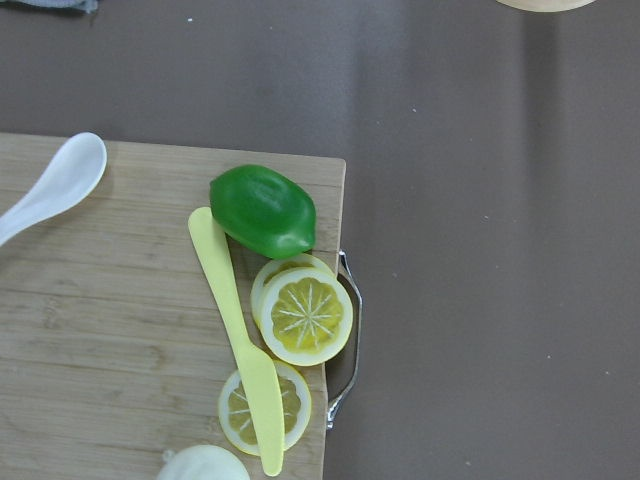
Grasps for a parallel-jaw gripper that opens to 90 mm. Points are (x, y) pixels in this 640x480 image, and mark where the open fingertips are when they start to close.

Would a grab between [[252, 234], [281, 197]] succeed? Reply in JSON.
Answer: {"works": false, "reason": "too_narrow"}

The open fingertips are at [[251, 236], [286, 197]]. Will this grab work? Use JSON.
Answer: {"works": false, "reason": "too_narrow"}

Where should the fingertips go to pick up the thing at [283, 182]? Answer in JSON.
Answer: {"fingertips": [[236, 261], [296, 171]]}

